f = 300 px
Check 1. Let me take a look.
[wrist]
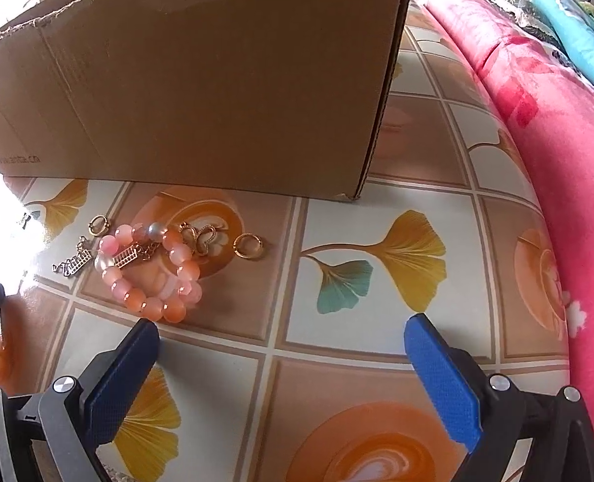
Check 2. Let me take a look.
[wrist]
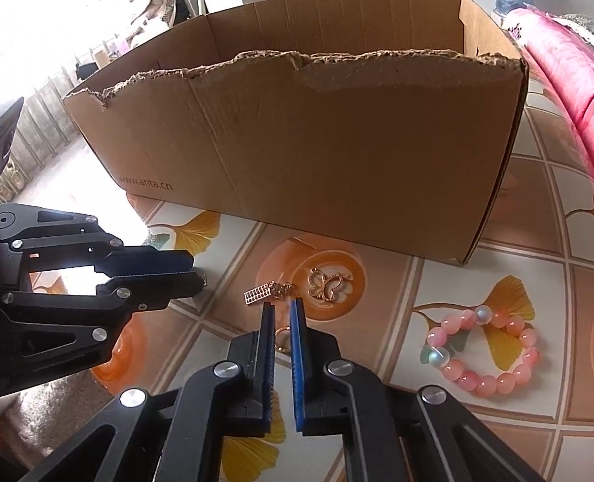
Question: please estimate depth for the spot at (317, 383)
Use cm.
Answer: 7.8 cm

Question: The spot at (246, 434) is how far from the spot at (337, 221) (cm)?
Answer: 12.2 cm

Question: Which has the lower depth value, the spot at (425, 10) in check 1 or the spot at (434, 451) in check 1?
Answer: the spot at (434, 451) in check 1

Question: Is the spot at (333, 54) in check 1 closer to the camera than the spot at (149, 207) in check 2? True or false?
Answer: true

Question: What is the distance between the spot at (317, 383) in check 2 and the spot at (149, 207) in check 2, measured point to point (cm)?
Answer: 21.7 cm

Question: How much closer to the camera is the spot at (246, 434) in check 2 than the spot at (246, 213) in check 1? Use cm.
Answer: 7.9 cm

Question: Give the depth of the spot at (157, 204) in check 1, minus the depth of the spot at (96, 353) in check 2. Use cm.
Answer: 4.4 cm

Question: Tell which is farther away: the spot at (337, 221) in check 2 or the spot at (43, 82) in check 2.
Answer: the spot at (43, 82) in check 2

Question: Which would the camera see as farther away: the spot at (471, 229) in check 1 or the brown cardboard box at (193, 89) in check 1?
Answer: the spot at (471, 229) in check 1

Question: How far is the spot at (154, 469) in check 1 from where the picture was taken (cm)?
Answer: 8.2 cm

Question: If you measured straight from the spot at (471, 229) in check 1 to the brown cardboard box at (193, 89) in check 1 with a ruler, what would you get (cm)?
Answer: 14.6 cm

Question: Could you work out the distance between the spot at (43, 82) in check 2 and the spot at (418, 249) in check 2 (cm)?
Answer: 270.6 cm

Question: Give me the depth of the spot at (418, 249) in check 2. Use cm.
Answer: 15.5 cm

